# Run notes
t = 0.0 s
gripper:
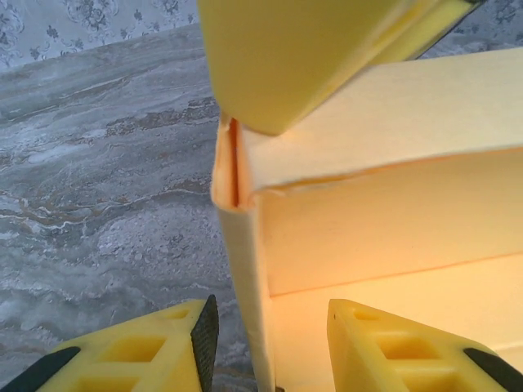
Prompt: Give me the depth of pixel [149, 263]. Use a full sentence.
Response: From the viewpoint of this photo, pixel [149, 263] is 159 mm away.

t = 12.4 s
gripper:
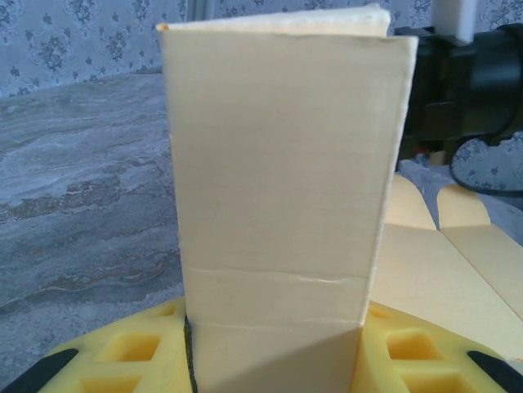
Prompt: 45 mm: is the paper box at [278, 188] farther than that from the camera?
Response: yes

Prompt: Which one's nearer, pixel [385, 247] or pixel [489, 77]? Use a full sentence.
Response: Weighing pixel [385, 247] against pixel [489, 77] for camera distance, the nearer is pixel [489, 77].

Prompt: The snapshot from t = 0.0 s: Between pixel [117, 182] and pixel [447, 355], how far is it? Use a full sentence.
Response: From pixel [447, 355] to pixel [117, 182] it is 197 mm.

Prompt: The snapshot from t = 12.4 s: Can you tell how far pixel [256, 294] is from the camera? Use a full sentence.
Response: From where the picture was taken, pixel [256, 294] is about 66 mm away.

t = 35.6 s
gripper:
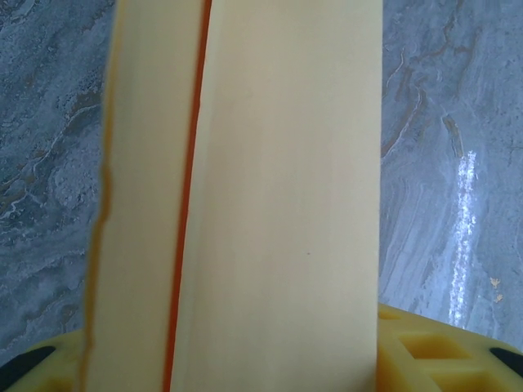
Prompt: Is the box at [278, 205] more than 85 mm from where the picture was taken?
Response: no

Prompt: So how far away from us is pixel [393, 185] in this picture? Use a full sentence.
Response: As far as I can tell, pixel [393, 185] is 169 mm from the camera.

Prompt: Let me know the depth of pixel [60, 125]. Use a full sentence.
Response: Looking through the camera, pixel [60, 125] is about 187 mm away.

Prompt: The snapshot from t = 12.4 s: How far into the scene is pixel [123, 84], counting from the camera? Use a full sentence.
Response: The depth of pixel [123, 84] is 523 mm.

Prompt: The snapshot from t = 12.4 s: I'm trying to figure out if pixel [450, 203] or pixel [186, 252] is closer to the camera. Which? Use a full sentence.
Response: Measured from the camera, the closer of pixel [450, 203] and pixel [186, 252] is pixel [186, 252].

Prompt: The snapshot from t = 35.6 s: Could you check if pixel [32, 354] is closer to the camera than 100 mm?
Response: yes

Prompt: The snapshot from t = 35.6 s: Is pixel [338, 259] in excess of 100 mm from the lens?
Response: no

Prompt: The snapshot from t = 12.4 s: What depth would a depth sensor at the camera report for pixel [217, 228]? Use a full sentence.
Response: Along the camera's viewing axis, pixel [217, 228] is 61 mm out.

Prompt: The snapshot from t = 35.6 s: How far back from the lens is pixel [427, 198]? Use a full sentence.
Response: The z-distance from the camera to pixel [427, 198] is 166 mm.

